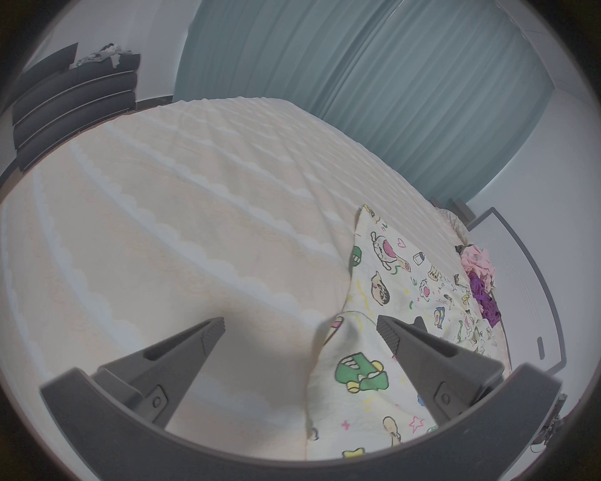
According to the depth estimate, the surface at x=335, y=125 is one hundred fourteen centimetres from the camera.
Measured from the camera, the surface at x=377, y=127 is one hundred eight centimetres away.
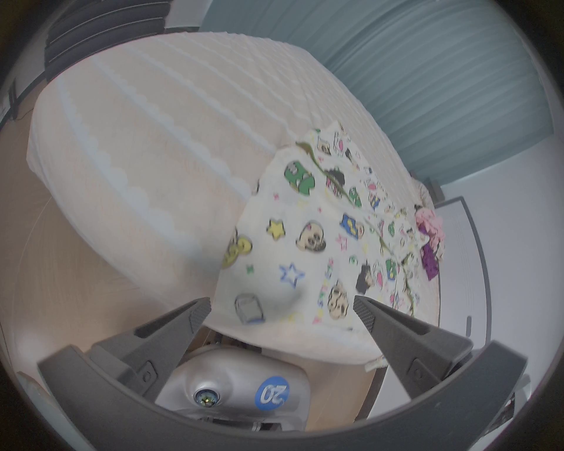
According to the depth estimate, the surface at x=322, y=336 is sixteen centimetres from the camera.
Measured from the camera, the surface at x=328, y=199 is twenty-two centimetres away.
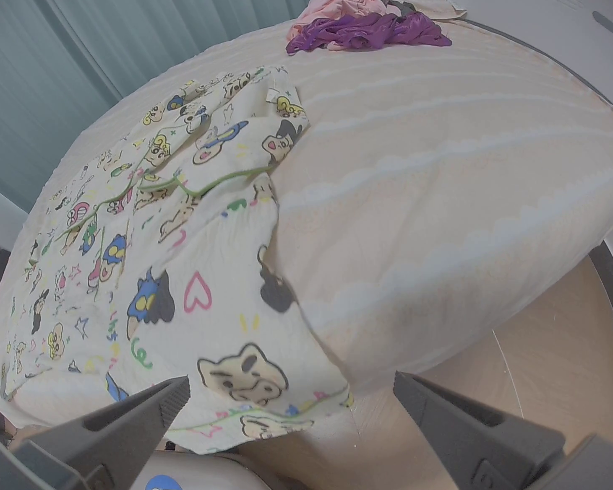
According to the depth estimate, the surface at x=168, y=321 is eleven centimetres from the camera.
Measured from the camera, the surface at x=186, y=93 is thirty-two centimetres away.
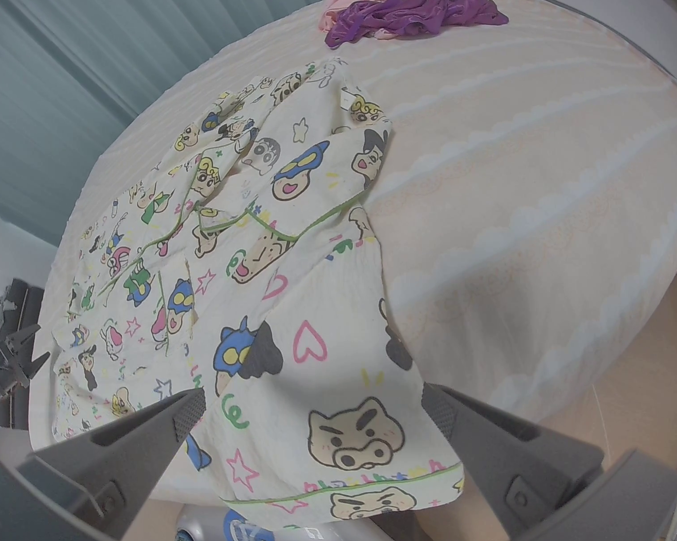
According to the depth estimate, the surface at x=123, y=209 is thirty centimetres from the camera.
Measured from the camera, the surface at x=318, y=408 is eleven centimetres away.
